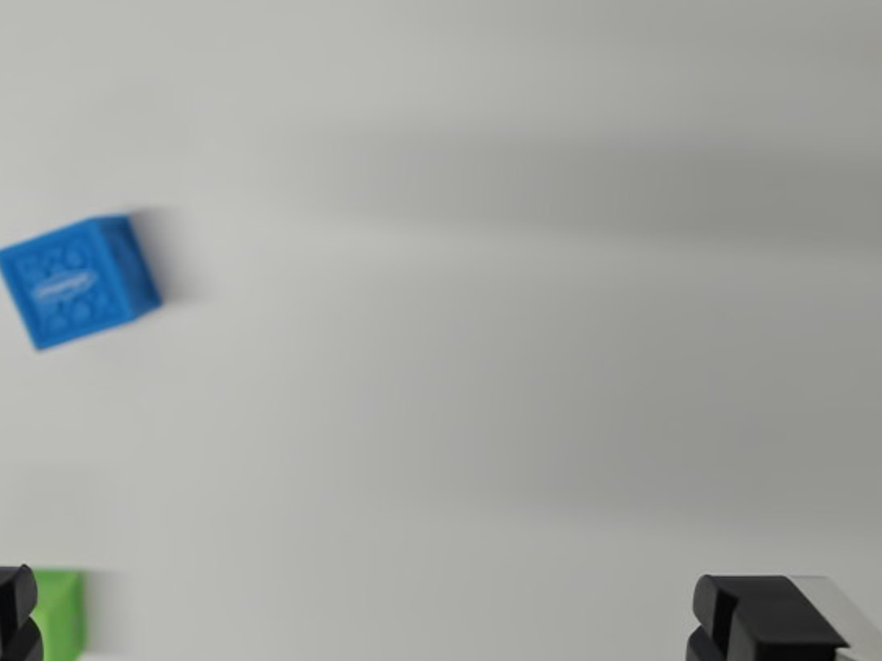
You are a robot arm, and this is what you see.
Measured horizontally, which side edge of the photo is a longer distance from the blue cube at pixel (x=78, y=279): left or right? right
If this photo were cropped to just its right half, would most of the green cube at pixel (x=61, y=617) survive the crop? no
